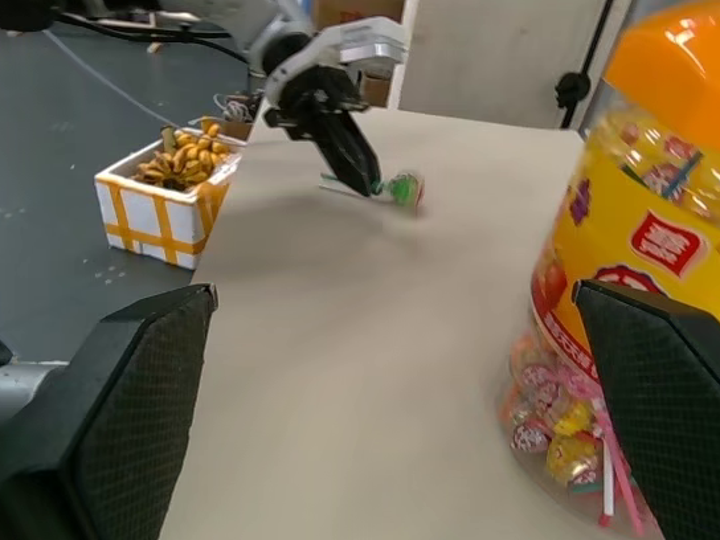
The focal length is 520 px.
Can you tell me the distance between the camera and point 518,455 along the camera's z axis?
0.897ft

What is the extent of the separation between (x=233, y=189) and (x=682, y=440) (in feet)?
1.41

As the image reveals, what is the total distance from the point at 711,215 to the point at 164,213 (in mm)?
1324

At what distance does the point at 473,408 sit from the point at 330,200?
0.789 ft

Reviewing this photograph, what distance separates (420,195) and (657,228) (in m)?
0.28

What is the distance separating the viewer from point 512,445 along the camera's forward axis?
0.899 feet

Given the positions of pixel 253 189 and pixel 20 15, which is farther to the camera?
pixel 253 189

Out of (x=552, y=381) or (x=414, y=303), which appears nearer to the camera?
(x=552, y=381)

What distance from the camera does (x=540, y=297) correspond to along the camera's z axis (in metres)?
0.23

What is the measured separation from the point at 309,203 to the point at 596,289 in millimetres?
382

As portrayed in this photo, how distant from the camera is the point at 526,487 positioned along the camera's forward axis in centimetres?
26.2

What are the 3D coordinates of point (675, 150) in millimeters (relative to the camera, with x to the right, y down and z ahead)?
(97, -37, 156)

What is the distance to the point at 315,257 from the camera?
1.317 ft

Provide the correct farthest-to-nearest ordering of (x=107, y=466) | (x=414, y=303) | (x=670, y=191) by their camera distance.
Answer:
(x=414, y=303) → (x=670, y=191) → (x=107, y=466)

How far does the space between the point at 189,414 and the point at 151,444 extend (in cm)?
1.7

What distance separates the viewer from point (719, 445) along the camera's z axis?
0.06m

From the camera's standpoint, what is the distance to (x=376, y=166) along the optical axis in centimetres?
40.6

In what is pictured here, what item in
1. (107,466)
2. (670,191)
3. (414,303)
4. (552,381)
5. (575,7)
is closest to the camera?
(107,466)

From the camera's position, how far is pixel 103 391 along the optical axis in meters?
0.06

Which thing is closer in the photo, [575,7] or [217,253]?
[217,253]

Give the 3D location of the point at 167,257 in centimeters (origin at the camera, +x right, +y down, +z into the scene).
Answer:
(-52.5, -3.6, 141.9)

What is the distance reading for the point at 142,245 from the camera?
1.41 m

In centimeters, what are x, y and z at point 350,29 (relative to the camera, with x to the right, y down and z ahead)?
(-0.7, -16.1, 34.5)
